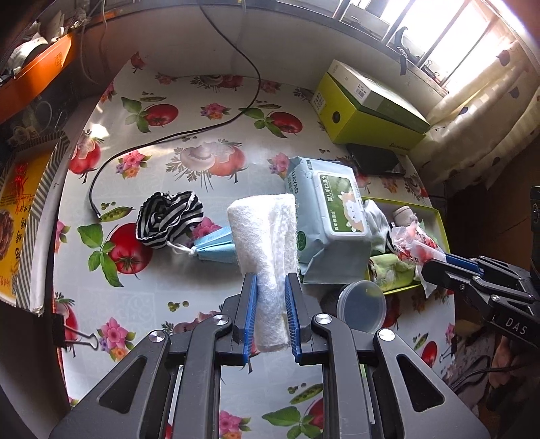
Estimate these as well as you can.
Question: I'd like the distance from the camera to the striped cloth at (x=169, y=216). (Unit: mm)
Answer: 216 mm

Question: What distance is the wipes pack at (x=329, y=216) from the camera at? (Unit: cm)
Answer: 23.1 cm

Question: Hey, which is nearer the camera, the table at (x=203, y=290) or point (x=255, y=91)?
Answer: The table at (x=203, y=290)

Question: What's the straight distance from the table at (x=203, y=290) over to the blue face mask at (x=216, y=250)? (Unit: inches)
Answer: 2.1 in

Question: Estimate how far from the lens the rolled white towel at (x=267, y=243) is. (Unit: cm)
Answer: 12.5 cm

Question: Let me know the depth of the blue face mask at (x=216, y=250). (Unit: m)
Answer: 0.225 m

